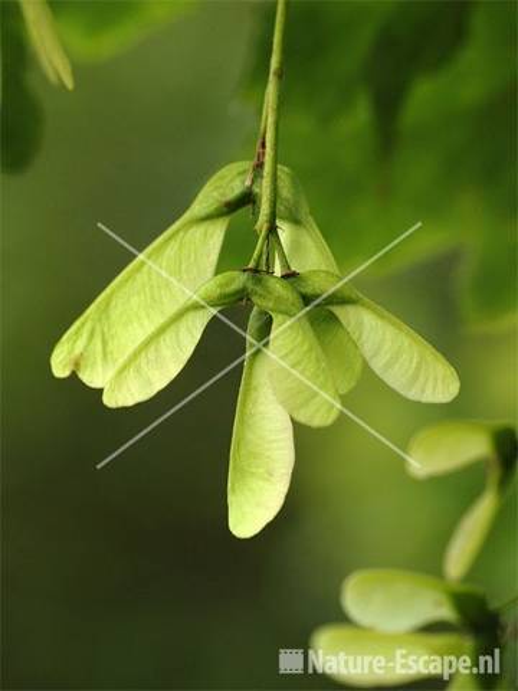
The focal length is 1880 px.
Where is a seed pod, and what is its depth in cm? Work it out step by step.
Location: (259, 444)
Opposite edges: (251, 536), (262, 311)
Span in the image = √((262 - 251)² + (536 - 311)²) = 225 px
Physical span ≈ 3.2 cm
Depth = focal length × physical span / span in the image = 1880 × 3.2 / 225 = 26.7 cm
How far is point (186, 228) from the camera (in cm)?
29.1
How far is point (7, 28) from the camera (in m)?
0.36
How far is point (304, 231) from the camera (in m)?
0.29
